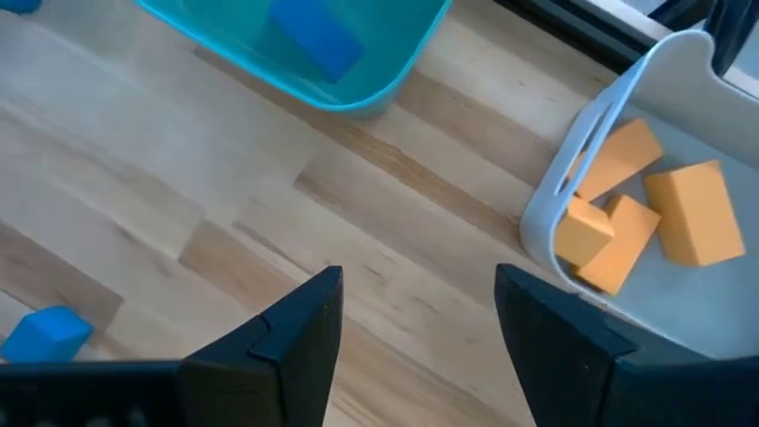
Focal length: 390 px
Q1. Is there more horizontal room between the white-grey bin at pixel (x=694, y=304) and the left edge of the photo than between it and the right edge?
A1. yes

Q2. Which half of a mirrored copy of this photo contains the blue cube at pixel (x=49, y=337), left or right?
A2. right

